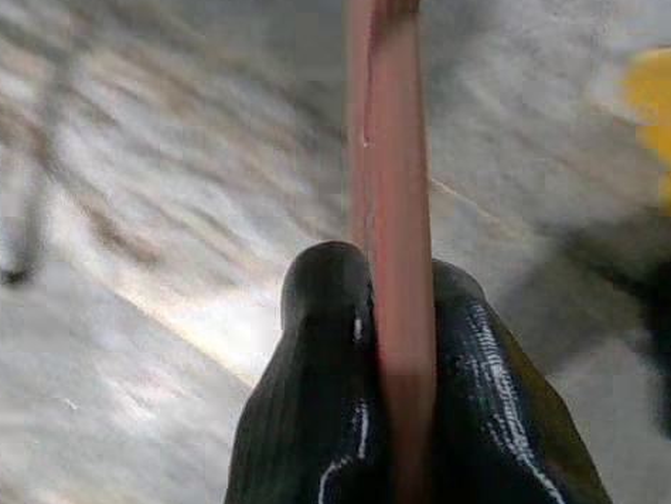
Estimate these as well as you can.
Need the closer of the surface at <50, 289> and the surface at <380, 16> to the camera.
the surface at <380, 16>
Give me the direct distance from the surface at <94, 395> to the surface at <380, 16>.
~713 mm
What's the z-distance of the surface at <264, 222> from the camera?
~663 mm
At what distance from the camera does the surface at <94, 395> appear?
~686 mm
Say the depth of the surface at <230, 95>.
~667 mm
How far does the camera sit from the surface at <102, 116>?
~684 mm
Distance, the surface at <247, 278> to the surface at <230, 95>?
~216 mm
